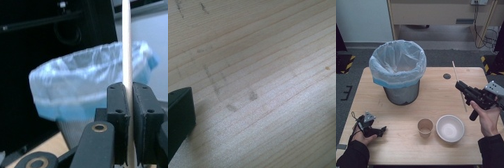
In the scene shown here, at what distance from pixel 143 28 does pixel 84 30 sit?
0.52 m

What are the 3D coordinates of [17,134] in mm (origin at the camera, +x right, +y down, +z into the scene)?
(-490, 383, 1488)

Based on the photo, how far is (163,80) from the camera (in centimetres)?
166.0

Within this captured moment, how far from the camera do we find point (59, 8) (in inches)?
62.07

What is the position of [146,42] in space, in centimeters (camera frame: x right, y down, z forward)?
(57.2, -37.7, 164.3)

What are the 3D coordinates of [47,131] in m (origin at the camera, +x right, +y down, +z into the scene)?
(-0.301, 0.396, 1.620)

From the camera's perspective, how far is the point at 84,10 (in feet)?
5.15

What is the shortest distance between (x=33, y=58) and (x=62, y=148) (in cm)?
104.8

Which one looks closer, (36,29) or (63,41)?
(36,29)

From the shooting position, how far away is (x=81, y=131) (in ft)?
1.17

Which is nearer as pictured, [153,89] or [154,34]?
[154,34]

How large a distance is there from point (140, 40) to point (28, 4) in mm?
971

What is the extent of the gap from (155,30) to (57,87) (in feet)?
4.83

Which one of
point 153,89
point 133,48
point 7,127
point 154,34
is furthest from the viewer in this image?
point 153,89

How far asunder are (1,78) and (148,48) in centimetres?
125.8

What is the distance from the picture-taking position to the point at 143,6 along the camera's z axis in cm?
151.5

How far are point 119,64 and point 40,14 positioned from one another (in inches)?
53.51

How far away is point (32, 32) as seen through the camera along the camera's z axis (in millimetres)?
1481

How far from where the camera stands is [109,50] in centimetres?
47.5

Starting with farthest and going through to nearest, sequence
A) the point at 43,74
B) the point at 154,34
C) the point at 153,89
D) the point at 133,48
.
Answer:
the point at 153,89 → the point at 154,34 → the point at 133,48 → the point at 43,74

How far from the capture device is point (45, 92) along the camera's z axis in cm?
31.7

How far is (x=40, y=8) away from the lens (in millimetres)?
1484

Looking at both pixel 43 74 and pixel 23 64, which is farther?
pixel 23 64
